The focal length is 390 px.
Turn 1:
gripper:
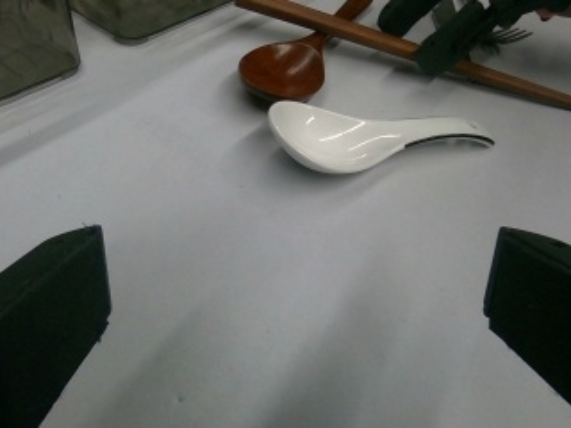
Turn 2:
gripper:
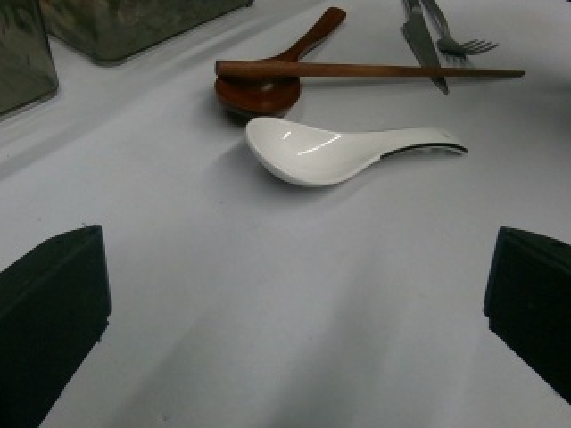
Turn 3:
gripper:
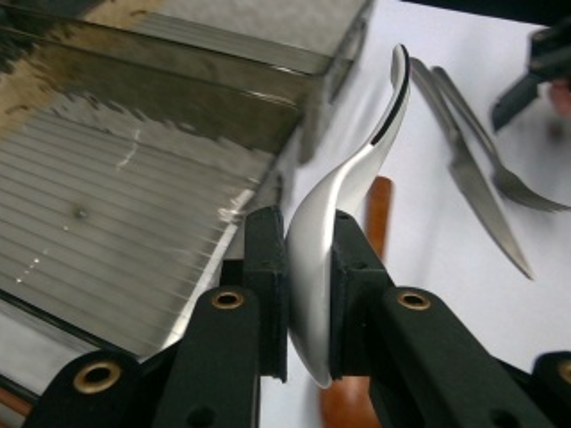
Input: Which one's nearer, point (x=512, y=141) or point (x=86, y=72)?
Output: Point (x=86, y=72)
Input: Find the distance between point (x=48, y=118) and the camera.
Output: 31.0 centimeters
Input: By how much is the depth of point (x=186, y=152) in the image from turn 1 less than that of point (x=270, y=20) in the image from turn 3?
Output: 20.6 centimeters
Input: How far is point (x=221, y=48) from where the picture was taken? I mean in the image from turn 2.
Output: 24.6 centimeters
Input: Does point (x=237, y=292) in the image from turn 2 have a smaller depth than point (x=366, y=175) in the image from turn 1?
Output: Yes
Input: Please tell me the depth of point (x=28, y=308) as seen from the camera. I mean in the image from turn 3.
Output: 14.1 centimeters
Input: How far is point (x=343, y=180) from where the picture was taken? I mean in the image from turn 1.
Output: 18.0 centimeters
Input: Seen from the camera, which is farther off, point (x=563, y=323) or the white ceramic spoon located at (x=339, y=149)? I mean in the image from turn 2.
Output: The white ceramic spoon located at (x=339, y=149)
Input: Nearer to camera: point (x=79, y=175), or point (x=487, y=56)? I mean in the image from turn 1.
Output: Point (x=79, y=175)
